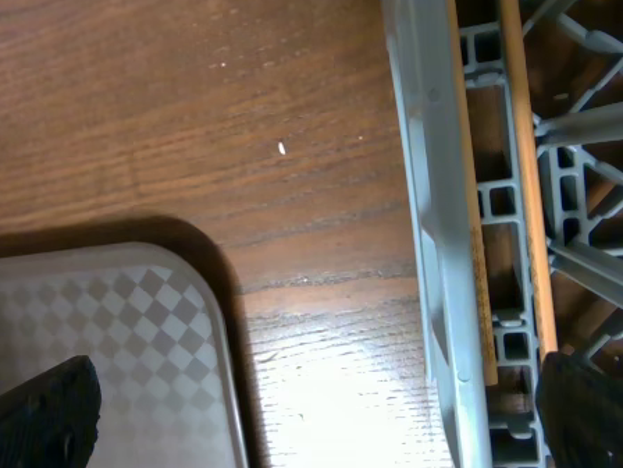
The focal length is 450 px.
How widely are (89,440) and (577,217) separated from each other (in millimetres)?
195

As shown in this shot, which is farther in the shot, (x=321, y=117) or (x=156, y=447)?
(x=156, y=447)

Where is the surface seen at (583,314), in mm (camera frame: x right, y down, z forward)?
(129, 38, 214)

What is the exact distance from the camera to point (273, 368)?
0.825ft

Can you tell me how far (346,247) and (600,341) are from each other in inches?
4.83

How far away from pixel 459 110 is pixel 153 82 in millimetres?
177

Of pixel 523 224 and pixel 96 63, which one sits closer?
pixel 523 224

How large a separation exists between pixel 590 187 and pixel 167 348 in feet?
0.752

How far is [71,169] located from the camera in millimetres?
256

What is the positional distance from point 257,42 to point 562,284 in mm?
190

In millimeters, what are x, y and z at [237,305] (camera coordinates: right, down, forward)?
(-41, 40, 250)

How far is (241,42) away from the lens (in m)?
0.227

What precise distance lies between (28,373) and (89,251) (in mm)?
95

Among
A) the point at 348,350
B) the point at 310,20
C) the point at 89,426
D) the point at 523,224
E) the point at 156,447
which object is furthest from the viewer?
the point at 156,447

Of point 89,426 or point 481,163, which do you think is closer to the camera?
point 89,426

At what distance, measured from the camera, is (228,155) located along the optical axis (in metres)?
0.237

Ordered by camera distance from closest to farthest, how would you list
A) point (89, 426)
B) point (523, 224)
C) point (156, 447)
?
point (89, 426), point (523, 224), point (156, 447)

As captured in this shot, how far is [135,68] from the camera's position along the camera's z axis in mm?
240

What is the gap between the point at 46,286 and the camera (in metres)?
0.267

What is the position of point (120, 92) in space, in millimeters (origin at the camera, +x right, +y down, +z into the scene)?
(-104, -77, 243)

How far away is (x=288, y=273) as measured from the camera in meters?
0.241

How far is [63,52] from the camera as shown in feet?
0.807

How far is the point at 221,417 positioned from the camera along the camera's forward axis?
257 mm
